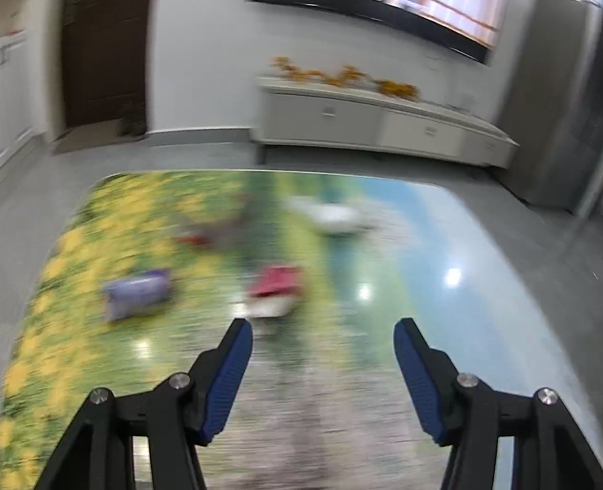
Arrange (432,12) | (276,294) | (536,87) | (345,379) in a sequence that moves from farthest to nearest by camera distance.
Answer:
1. (536,87)
2. (432,12)
3. (276,294)
4. (345,379)

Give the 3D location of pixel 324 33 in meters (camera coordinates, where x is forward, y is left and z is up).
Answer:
(1.227, -0.097, 1.100)

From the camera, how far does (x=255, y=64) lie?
1.292 m

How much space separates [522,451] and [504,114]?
2459 millimetres

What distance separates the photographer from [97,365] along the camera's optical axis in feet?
0.562

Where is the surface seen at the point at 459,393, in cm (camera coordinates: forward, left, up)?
(6.5, -4.3, -4.2)

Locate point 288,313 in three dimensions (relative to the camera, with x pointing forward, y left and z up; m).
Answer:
(0.237, 0.011, -0.057)

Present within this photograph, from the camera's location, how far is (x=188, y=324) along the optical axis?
216mm

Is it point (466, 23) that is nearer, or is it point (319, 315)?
point (319, 315)

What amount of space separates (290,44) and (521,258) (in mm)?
1594

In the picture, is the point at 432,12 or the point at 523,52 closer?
the point at 432,12

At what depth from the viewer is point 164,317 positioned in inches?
8.54

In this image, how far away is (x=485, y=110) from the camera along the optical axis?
5.608 feet

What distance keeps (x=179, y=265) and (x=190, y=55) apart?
4.661 ft

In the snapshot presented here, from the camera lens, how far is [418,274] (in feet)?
0.957

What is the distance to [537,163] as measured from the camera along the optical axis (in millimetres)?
1489

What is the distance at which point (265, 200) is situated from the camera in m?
0.354

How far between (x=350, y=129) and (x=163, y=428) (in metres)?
1.488

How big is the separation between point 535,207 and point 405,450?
2345 mm

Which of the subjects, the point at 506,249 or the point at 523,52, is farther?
the point at 523,52

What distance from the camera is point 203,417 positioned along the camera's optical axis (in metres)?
0.066

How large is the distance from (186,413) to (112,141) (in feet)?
6.407

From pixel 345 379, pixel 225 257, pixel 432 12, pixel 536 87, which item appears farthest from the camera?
pixel 536 87
